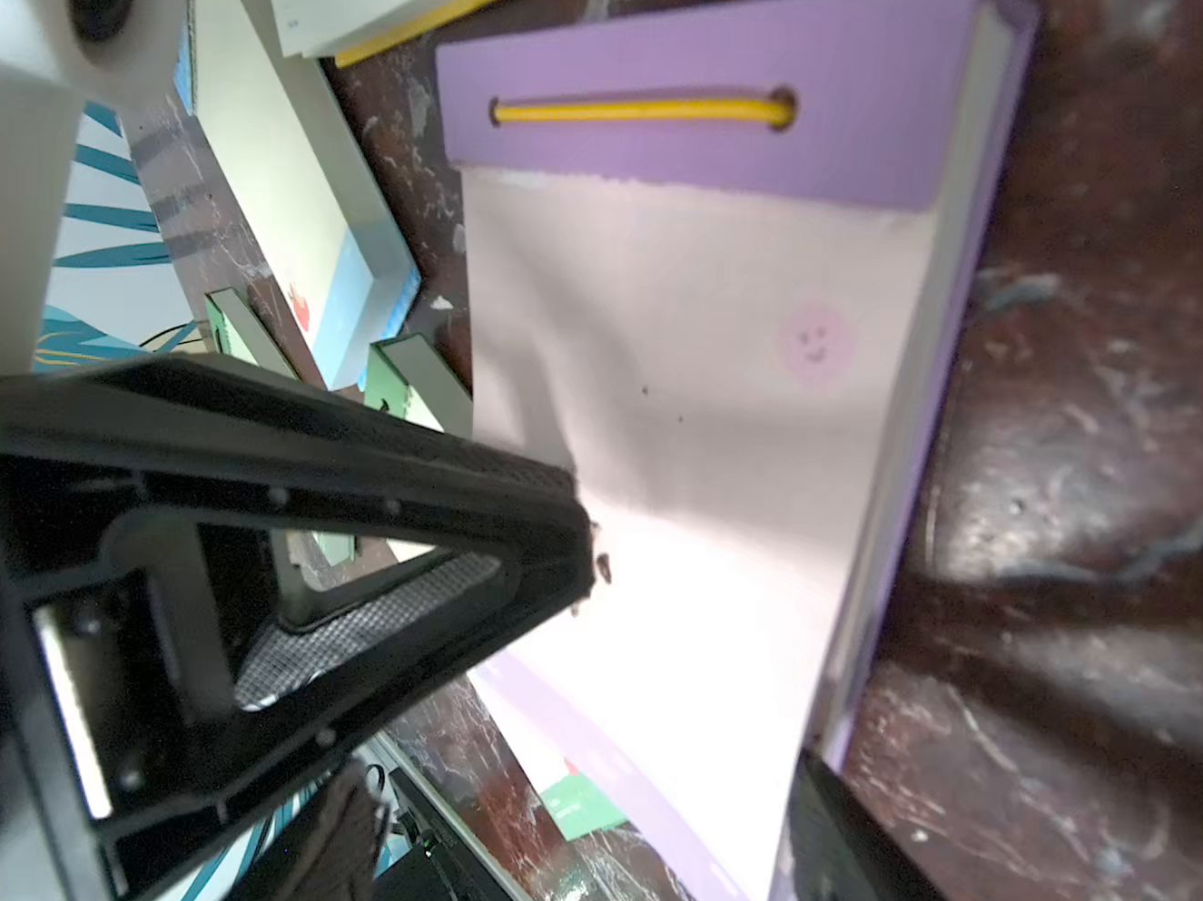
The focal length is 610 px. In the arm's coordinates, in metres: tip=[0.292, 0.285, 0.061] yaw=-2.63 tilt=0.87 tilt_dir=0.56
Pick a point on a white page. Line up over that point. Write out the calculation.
White page: pixel (695, 326)
Going straight down, the gripper lands at: (702, 684)
Error right in the image ≈ -0.009 m
Error up in the image ≈ 0.061 m
Image right, in the arm's axes = (cos(yaw), sin(yaw)) = (cos(-2.63), sin(-2.63)) = (-0.872, -0.490)
Image up, in the arm's axes = (-sin(yaw), cos(yaw)) = (0.490, -0.872)
Move = error right * image right + error up * image up = -0.009 * (-0.872, -0.490) + 0.061 * (0.490, -0.872) = (0.038, -0.049) m
New position = tip + move = (0.292, 0.285) + (0.038, -0.049) = (0.330, 0.236) m
Distance to move = sqrt(0.038^2 + (-0.049)^2) = 0.062 m
Already lined up (within 0.02 m)? 0.062 >= 0.02, so no
